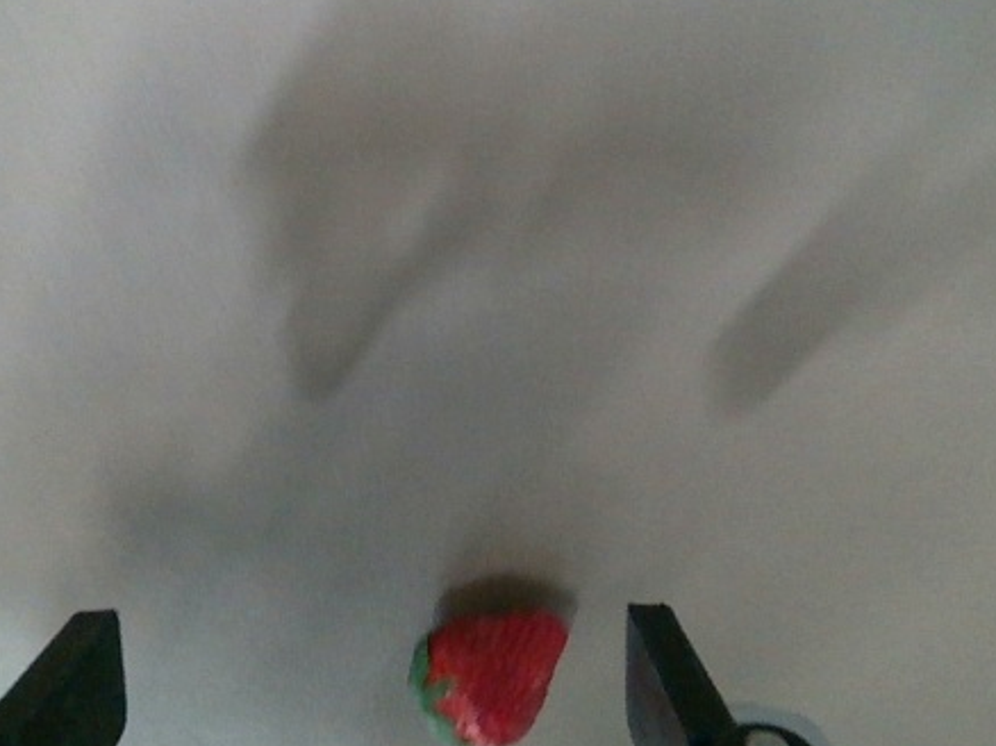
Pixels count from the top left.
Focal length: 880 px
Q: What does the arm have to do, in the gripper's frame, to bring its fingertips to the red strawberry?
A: Should be 23mm to the right, 26mm down and 30mm forward.
